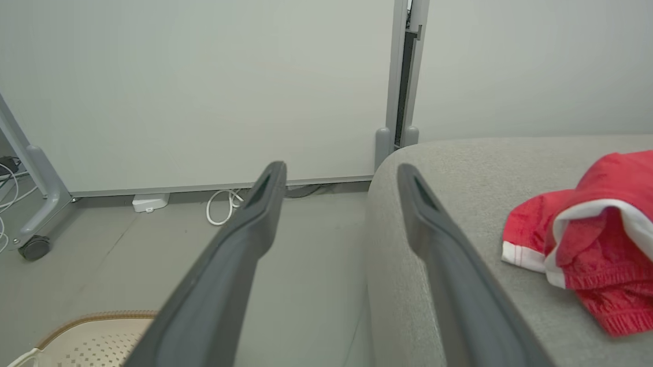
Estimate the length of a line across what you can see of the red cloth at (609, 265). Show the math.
True span ≈ 13.4 cm
Endpoints: (609, 154), (609, 333)
Span in pixels = 333 − 154 = 179 px
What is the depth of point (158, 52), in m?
0.626
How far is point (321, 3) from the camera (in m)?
0.600
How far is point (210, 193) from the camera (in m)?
0.919
